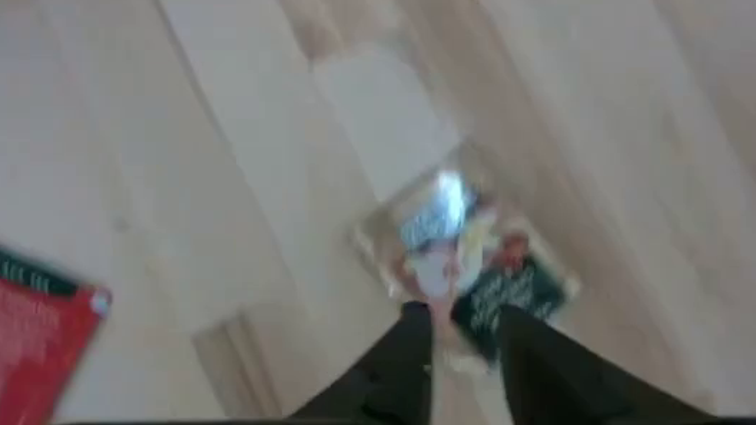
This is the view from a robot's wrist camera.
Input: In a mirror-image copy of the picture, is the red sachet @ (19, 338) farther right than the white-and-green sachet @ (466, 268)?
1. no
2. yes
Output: 2.
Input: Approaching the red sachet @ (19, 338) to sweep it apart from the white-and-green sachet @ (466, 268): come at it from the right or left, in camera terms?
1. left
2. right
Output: 2.
